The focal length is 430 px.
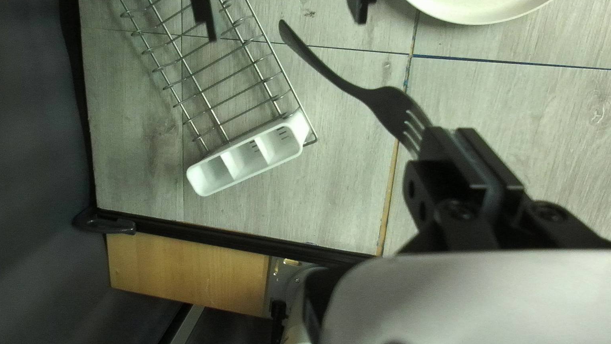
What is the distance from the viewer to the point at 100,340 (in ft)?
2.380

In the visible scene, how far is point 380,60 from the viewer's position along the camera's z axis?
1.834 feet

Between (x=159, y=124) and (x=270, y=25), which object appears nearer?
(x=270, y=25)

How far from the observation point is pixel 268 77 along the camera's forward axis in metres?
0.587

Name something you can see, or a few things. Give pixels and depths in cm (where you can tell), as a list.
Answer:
- wire rack (215,72)
- fork (343,84)
- white three-slot cutlery holder (247,159): 55.4 cm

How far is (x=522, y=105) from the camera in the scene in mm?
554

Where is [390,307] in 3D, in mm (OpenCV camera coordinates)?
(14, 23, 74)

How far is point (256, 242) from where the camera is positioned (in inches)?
26.55

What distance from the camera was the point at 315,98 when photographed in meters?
0.589

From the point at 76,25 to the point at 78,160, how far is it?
0.685 feet

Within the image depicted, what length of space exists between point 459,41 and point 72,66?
0.552 metres

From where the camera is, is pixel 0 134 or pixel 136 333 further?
pixel 136 333

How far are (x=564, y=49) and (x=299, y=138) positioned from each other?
1.081 feet

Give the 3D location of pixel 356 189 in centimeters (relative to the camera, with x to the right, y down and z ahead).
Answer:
(7.3, 2.5, 62.9)

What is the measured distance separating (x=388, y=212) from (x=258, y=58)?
11.24 inches

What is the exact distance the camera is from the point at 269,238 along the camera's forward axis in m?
0.680

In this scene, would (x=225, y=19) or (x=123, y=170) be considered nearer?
(x=225, y=19)

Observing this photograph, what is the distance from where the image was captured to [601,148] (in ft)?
1.835
